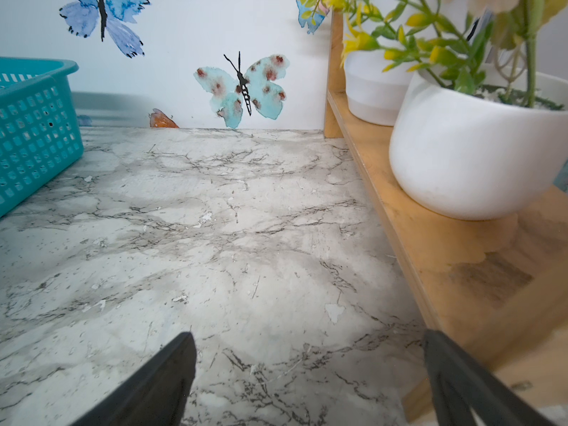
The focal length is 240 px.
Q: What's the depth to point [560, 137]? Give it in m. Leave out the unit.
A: 0.104
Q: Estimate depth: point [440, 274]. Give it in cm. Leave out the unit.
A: 11.8
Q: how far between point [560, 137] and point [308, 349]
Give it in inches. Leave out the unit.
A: 7.3
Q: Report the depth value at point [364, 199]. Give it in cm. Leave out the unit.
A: 28.7
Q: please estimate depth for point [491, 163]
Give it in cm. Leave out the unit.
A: 12.0
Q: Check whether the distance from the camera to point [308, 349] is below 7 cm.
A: No.
